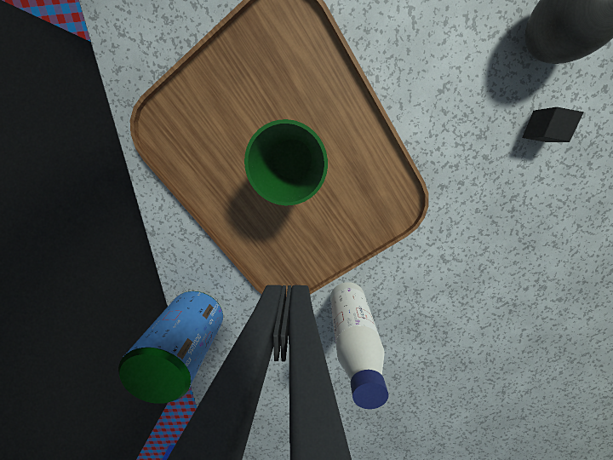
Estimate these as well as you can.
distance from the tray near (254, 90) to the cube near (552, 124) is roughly 30.1 cm
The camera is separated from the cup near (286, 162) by 28.5 cm.
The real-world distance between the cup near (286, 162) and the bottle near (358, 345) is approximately 20.5 cm.
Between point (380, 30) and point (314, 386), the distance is 30.9 cm.
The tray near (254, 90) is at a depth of 26.6 cm.
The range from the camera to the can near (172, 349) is 25.5 cm.
